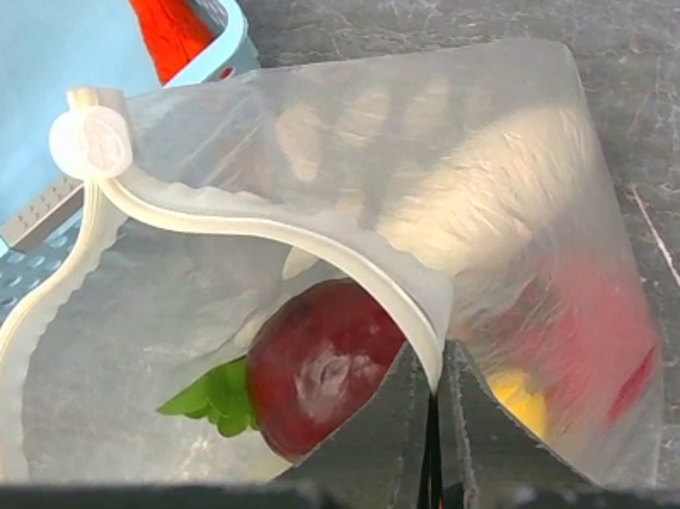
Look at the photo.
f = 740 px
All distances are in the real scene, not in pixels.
[request] Please estimate how far the point at (363, 36) lies from the point at (442, 370). No need to be exact.
[reply] 32cm
[request] Kindly provide the distance between the point at (307, 474) and the point at (300, 34). No need to be exact.
[reply] 37cm
[request] The point at (648, 9) is less than 18cm from camera, true?
[reply] No
[request] Is distance camera to the point at (300, 34) smaller than 24cm?
[reply] No
